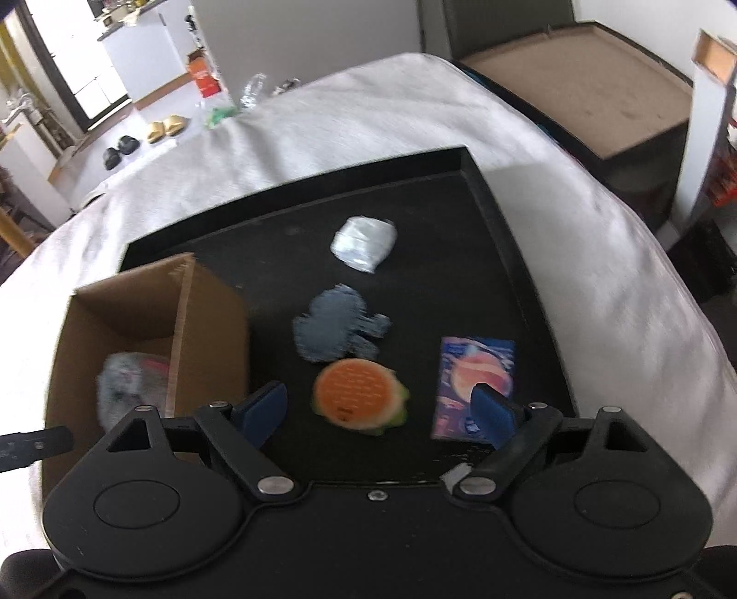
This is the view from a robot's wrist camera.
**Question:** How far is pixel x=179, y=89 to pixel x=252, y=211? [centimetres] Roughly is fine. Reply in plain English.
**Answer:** As the crow flies, pixel x=179, y=89 to pixel x=252, y=211 is 230 cm.

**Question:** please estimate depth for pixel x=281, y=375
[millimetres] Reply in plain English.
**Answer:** The range from the camera to pixel x=281, y=375 is 244 mm.

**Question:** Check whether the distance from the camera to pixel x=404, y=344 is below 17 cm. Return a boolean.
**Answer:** false

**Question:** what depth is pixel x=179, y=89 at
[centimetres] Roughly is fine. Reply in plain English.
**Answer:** The distance from the camera to pixel x=179, y=89 is 170 cm.

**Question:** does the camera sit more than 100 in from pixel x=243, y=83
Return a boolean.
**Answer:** false

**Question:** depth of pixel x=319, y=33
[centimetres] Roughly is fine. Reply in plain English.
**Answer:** The range from the camera to pixel x=319, y=33 is 103 cm.

